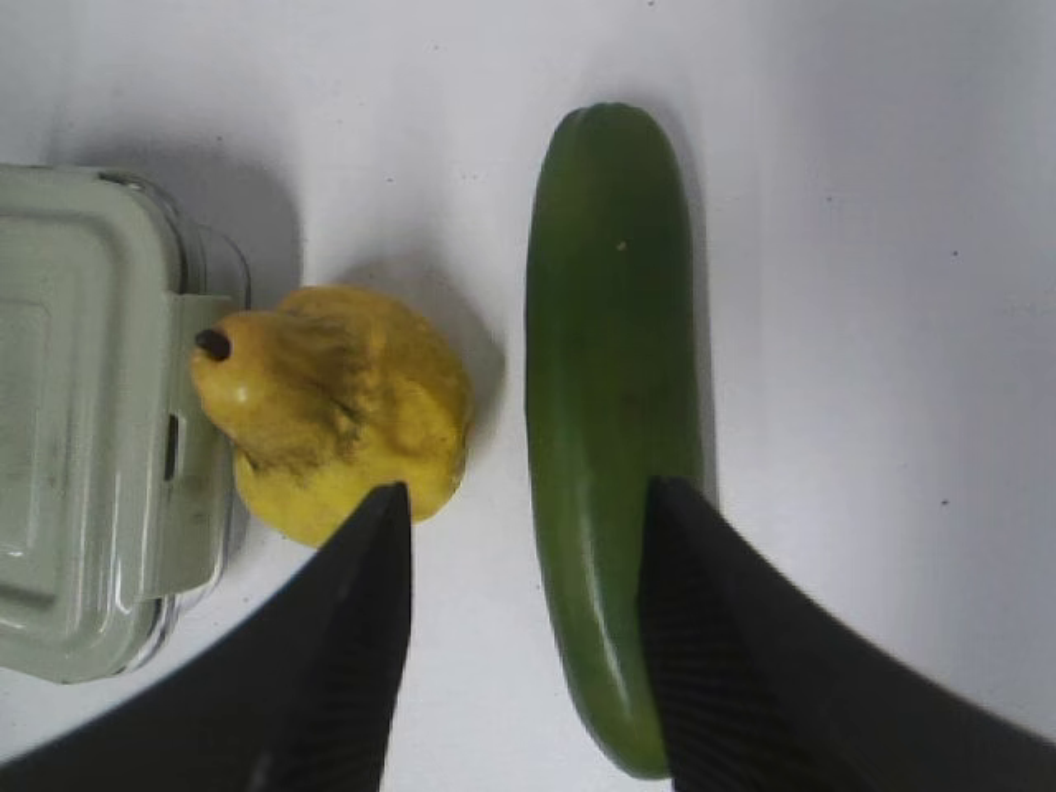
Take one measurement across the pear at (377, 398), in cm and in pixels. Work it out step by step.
Physical size ≈ 6.6 cm
Edge pixels: (235, 448), (466, 368)
Apparent size = √((466 − 235)² + (448 − 368)²) = 244 px
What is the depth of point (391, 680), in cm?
10.4
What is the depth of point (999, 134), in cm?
21.3
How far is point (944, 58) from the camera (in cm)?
21.6
